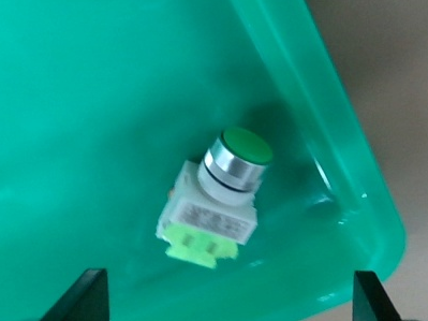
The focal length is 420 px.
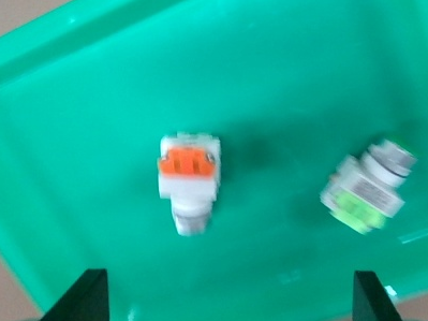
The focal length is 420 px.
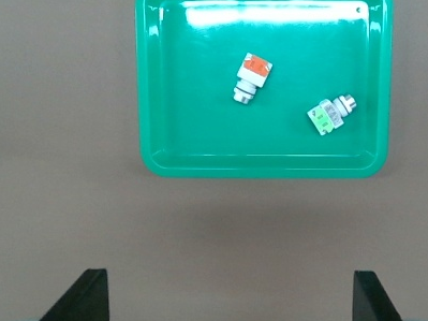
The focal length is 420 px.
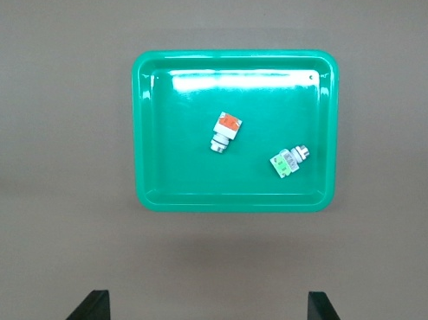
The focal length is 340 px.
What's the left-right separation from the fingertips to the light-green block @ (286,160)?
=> right: 10.1 centimeters
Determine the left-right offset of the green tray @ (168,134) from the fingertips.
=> left: 9.9 centimeters
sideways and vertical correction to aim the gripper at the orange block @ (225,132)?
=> right: 0.0 centimeters; up: 9.4 centimeters
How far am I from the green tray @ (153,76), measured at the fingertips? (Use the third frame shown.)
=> 43.3 centimeters
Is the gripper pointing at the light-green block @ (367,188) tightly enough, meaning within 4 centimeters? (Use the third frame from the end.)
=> no
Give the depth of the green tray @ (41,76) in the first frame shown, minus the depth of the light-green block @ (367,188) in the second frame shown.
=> -8.4 centimeters
